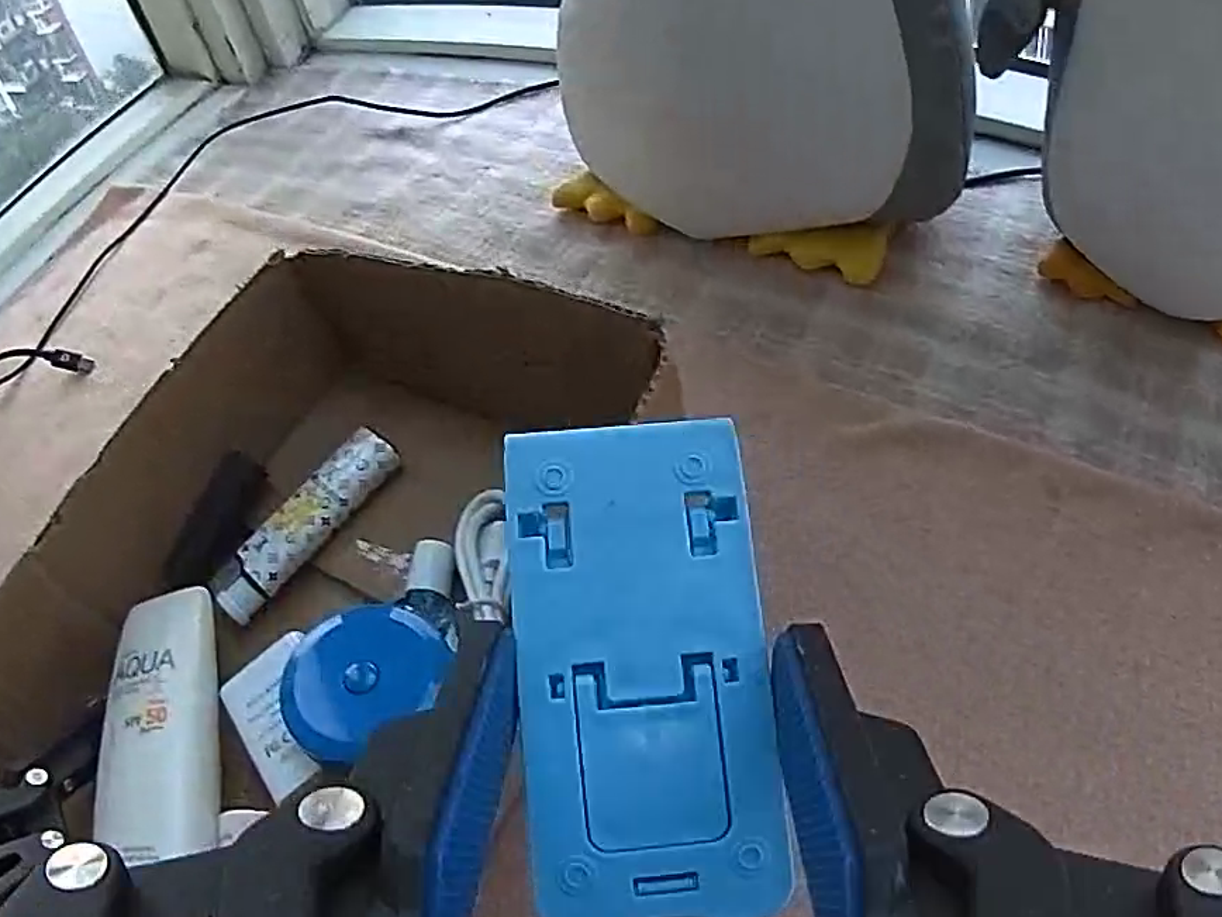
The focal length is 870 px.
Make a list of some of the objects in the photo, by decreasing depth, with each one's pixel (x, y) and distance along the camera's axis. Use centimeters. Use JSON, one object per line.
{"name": "white patterned tube", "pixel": [290, 535], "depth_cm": 27.3}
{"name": "blue round container", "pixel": [366, 666], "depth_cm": 21.5}
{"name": "white sunscreen bottle", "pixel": [156, 795], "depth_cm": 20.0}

